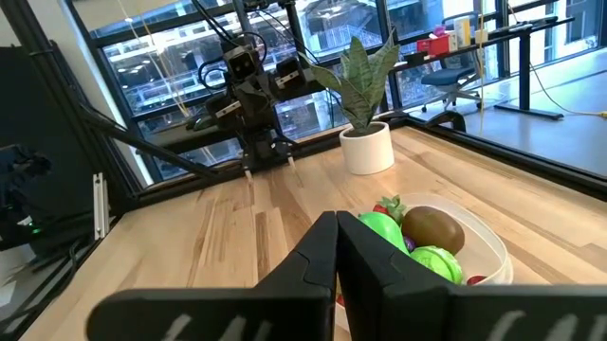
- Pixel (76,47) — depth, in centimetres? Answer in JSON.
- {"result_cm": 291.5}
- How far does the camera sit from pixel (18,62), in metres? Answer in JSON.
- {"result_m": 2.315}
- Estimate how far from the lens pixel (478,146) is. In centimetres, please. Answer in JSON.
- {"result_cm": 54.7}
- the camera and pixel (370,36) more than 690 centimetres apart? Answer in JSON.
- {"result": false}
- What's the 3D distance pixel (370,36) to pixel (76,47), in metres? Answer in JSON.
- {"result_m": 3.121}
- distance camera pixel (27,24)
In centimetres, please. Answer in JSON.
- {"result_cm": 56.0}
